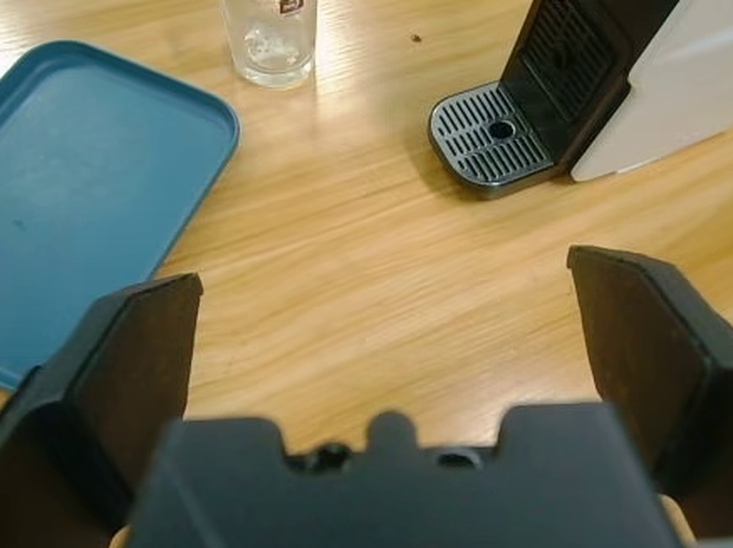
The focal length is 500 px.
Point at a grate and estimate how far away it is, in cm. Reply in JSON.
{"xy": [483, 138], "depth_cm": 36.4}
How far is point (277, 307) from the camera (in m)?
0.328
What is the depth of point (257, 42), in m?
0.350
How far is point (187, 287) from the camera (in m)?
0.113
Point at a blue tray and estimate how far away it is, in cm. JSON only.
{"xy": [61, 191], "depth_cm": 33.7}
